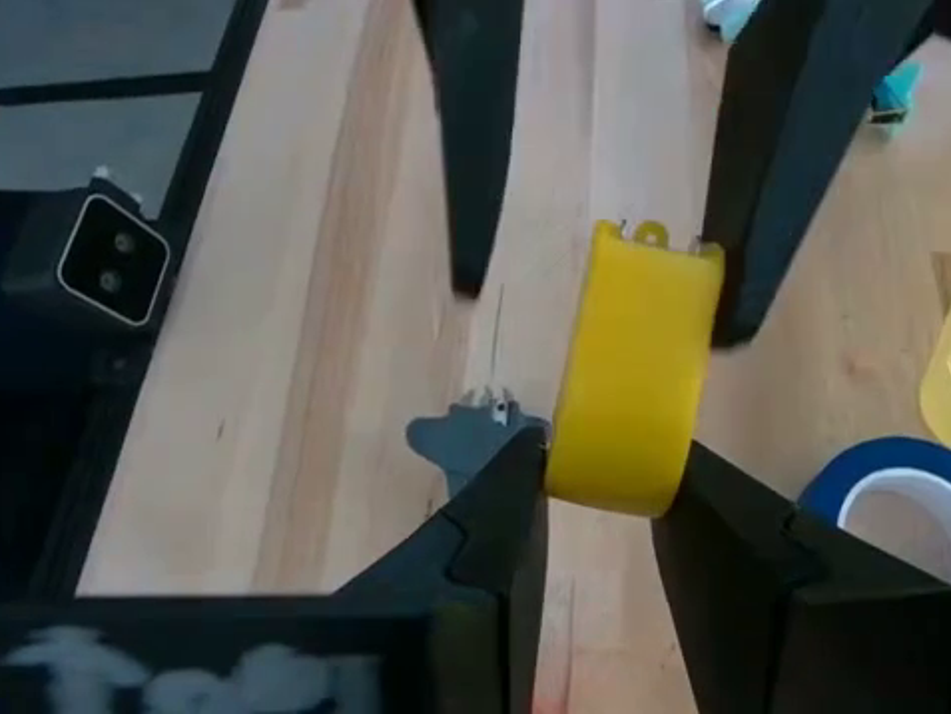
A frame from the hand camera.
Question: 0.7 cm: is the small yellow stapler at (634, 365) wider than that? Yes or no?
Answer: Yes

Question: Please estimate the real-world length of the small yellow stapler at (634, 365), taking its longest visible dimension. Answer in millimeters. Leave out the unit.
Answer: 35

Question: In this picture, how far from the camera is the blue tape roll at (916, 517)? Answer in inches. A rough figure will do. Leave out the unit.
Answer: 8

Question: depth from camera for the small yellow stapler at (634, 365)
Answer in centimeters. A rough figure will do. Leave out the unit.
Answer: 8

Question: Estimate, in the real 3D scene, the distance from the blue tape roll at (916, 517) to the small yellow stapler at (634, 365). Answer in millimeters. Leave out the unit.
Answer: 174

